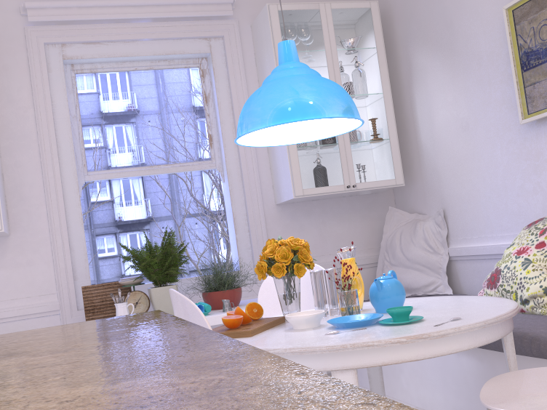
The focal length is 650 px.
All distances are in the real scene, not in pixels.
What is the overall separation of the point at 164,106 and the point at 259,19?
0.89 m

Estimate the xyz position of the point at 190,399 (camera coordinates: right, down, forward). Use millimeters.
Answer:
(-53, 125, 410)

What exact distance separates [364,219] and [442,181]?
28.9 inches

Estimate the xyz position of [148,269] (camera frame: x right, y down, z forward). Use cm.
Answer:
(-72, 37, 371)

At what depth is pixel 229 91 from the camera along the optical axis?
15.2 ft

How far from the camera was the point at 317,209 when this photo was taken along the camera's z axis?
185 inches

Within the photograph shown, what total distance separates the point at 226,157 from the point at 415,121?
4.38 feet

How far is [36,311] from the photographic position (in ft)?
13.2

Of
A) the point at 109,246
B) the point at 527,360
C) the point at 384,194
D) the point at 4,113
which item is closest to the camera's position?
the point at 527,360

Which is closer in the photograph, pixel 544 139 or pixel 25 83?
pixel 544 139

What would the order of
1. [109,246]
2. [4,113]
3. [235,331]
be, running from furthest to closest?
[109,246] > [4,113] > [235,331]

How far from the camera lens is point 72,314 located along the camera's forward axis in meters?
4.11

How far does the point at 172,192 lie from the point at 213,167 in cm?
322

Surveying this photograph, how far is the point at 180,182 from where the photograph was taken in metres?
7.81

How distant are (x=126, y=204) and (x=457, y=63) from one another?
4.66 meters

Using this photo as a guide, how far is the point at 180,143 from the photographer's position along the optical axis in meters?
4.60

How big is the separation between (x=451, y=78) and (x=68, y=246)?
2656 mm

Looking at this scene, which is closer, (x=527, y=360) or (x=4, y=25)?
(x=527, y=360)

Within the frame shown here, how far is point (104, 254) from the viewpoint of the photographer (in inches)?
293

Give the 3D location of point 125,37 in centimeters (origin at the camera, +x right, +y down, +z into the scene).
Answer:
(-101, -114, 441)

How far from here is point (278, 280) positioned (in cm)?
259

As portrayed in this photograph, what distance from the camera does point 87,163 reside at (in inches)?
173
